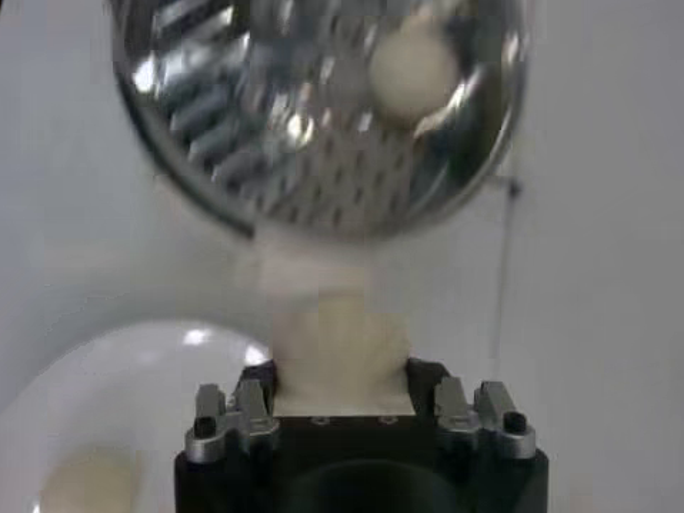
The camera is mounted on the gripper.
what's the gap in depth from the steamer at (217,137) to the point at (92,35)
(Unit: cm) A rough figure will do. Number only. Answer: 11
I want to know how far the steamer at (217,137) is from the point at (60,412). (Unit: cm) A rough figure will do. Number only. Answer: 29
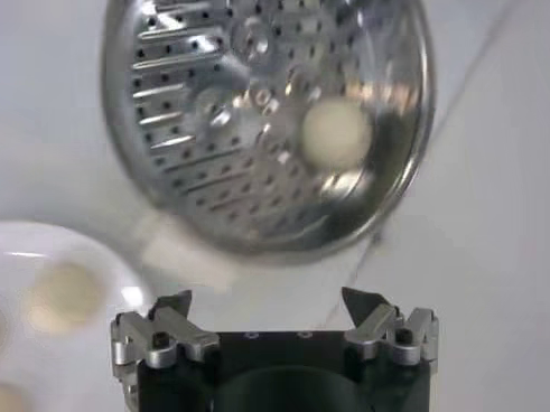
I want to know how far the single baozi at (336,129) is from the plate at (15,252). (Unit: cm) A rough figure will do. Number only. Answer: 37
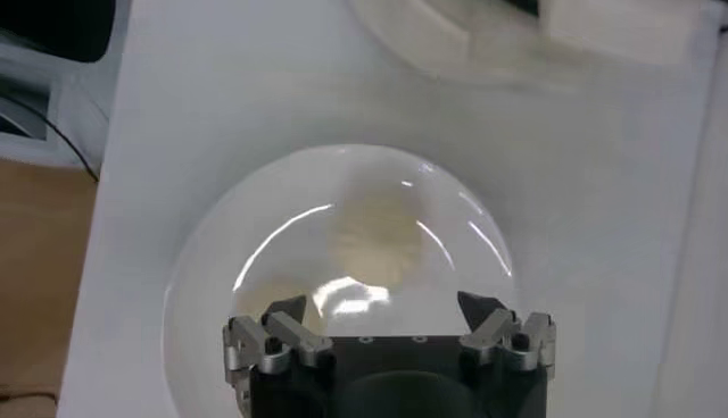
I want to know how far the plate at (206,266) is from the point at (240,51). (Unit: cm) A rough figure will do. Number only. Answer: 18
